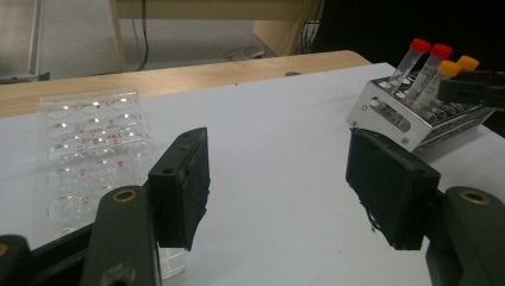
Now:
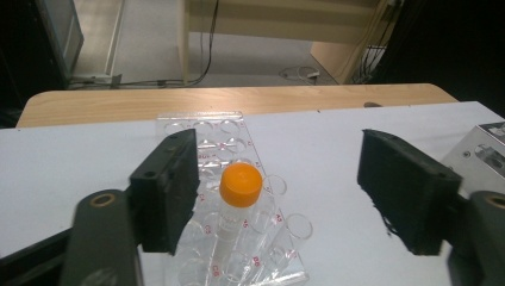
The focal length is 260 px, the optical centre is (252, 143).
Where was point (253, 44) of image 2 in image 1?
[194, 28]
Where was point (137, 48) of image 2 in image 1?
[65, 41]
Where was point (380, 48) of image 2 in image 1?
[316, 22]
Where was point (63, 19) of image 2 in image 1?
out of view
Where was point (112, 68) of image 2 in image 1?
[37, 66]
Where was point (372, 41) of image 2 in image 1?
[309, 16]
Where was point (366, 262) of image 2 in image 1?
[272, 213]
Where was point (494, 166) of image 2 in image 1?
[385, 115]
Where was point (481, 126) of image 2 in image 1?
[372, 81]
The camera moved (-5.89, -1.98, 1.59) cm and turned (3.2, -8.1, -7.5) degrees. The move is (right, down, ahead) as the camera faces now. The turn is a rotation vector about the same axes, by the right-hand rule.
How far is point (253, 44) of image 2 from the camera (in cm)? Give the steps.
In image 1: (194, 28)
Lens distortion: small
Without the rotation = (194, 28) rotated by (-3.2, 8.1, 7.5) degrees = (246, 43)
Parallax in x = 246 - 253 = -7 px, too small to triangulate
Depth ≈ 222.6 cm
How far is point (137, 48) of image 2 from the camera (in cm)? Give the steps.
In image 1: (65, 41)
Lens distortion: small
Without the rotation = (65, 41) rotated by (-3.2, 8.1, 7.5) degrees = (131, 46)
Parallax in x = 131 - 137 = -6 px, too small to triangulate
Depth ≈ 183.7 cm
